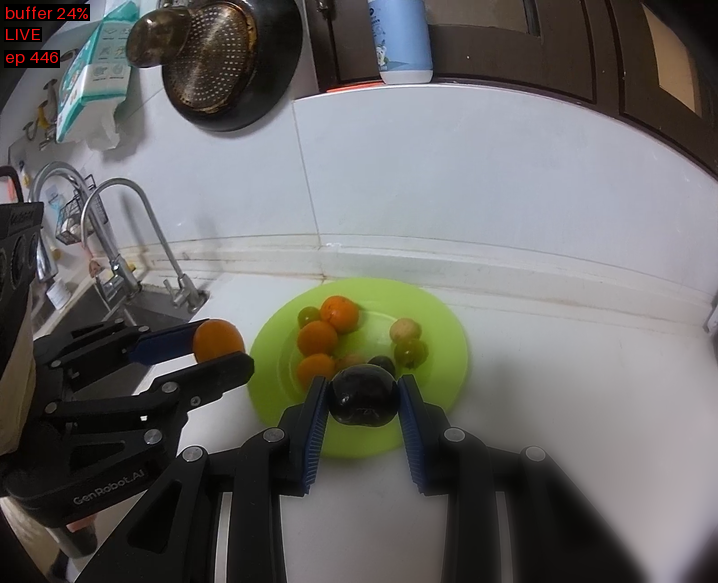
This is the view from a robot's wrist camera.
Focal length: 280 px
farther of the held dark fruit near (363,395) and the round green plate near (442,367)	round green plate
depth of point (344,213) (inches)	13.2
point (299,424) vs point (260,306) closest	point (299,424)
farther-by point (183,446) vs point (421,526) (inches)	2.3
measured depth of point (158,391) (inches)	3.4
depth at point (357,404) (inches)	4.2
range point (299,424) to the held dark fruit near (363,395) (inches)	1.3
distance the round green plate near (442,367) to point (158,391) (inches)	8.7
